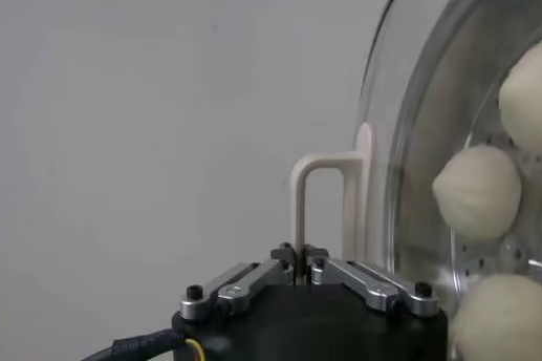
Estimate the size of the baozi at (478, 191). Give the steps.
Actual span ≈ 7.7 cm
Edge pixels: (464, 149), (494, 238)
Span in pixels = √((494 - 464)² + (238 - 149)²) = 94 px
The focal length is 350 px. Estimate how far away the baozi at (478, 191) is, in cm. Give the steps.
Depth = focal length × actual span / span in pixels = 350 × 7.7 / 94 = 28.7 cm
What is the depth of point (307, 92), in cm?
52.5
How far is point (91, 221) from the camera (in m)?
0.556
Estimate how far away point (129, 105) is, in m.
0.527
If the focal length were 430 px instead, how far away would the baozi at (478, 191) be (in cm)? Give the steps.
Depth = focal length × actual span / span in pixels = 430 × 7.7 / 94 = 35.2 cm
